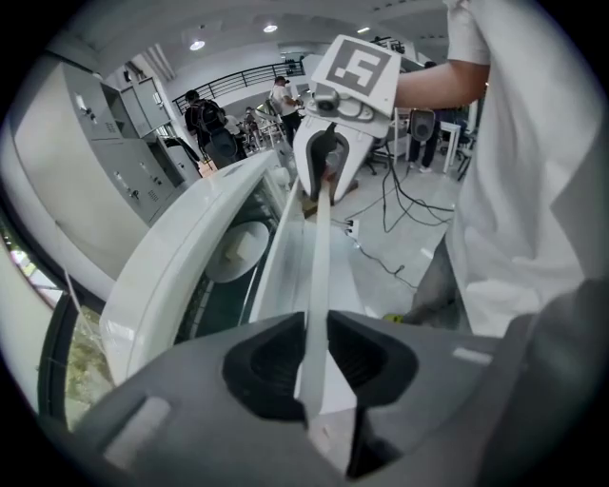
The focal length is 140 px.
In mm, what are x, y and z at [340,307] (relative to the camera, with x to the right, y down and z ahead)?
(63, 141, 295)

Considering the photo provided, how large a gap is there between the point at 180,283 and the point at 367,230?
137.5 centimetres

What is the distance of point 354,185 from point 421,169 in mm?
1136

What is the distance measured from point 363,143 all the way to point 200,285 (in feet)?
1.439

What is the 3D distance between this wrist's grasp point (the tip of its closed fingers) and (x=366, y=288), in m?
0.990

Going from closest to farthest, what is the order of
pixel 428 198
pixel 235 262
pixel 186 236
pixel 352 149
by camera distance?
pixel 186 236 < pixel 352 149 < pixel 235 262 < pixel 428 198

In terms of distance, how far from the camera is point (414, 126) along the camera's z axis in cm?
128.3

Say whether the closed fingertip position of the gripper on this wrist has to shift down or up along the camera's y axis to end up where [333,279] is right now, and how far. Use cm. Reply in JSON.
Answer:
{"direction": "down", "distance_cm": 3.4}

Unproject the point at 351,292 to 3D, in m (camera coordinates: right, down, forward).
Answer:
(0.091, 0.112, 0.310)

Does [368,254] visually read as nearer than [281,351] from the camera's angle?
No

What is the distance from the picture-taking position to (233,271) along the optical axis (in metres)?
0.223

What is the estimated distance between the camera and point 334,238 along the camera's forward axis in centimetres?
42.8

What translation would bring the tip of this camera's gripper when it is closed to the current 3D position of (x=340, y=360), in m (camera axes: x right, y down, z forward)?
(0.012, 0.029, -0.028)

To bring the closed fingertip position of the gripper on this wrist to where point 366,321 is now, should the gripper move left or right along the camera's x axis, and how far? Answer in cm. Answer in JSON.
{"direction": "right", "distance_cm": 2.4}

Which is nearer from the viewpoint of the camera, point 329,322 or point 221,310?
point 329,322

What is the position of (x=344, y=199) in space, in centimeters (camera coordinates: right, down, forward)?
(40.7, -53.5, 167.7)

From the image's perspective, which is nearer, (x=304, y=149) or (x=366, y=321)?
(x=366, y=321)

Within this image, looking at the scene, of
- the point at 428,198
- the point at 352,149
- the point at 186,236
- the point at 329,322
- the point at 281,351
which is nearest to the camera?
the point at 281,351

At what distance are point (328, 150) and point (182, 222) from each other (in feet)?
0.738

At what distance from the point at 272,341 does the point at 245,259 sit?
202 mm

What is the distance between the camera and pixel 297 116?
2152 mm

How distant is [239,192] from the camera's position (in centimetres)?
16.6

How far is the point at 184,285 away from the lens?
0.091m

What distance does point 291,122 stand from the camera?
2.226 metres

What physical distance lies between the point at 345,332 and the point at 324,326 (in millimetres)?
26

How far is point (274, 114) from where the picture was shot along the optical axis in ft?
6.831

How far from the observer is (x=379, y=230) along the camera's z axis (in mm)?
1266
